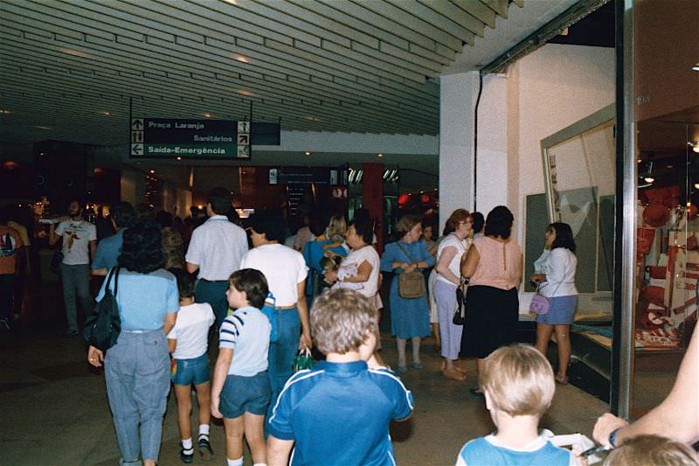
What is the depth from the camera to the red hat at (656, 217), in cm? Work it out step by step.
Edges: (642, 215), (670, 215)
Physical span across the line of sight ≈ 26.0 cm
Apparent span = 670 − 642 = 28 px
Focal length ≈ 570 px
Depth = focal length × physical span / apparent span = 570 × 26.0 / 28 = 529.3 cm
